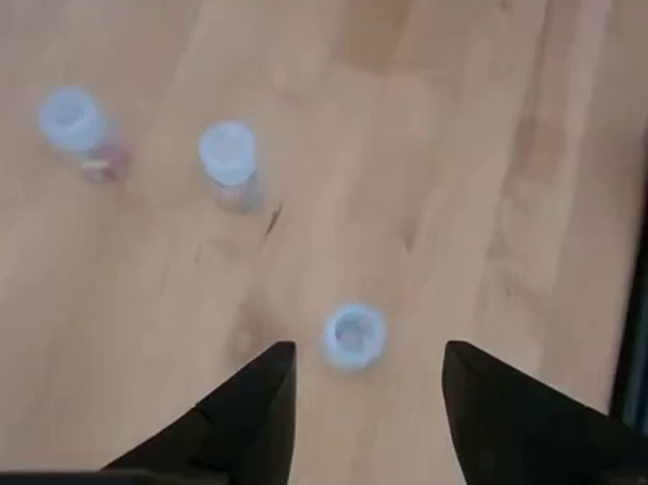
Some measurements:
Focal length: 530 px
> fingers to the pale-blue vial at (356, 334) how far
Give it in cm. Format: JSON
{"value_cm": 16.6}
